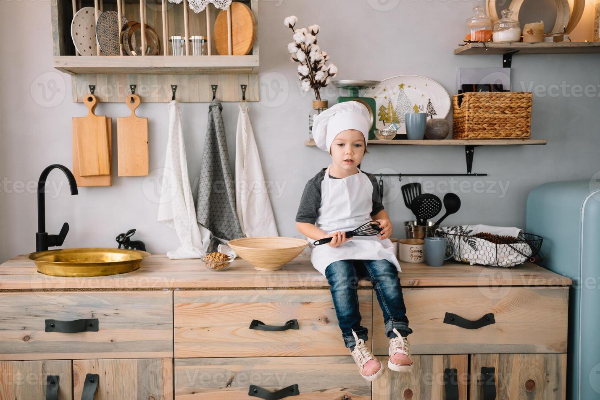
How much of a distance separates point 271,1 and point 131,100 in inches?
29.2

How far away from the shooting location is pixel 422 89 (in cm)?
203

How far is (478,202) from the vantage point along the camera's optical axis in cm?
209

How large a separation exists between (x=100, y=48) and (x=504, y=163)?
1795 millimetres

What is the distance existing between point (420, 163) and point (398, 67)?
436 millimetres

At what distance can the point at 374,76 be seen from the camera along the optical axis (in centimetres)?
203

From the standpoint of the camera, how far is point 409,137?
1885 mm

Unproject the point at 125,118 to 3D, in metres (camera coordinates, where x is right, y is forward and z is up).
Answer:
(-0.75, 1.97, 0.35)

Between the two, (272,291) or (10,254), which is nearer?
(272,291)

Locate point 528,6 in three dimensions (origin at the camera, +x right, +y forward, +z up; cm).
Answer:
(98, 197, 83)

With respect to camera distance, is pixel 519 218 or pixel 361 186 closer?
pixel 361 186

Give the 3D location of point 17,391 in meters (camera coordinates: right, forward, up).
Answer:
(-0.96, 1.57, -0.65)

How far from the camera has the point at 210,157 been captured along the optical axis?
1.95 m

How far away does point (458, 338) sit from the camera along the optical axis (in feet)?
5.33

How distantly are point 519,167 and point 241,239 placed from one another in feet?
4.24

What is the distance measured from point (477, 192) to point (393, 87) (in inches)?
24.0

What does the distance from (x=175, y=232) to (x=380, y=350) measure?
3.35 ft

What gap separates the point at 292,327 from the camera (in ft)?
5.18

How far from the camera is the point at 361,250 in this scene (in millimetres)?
1641

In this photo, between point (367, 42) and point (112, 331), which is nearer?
point (112, 331)

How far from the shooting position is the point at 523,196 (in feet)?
6.87
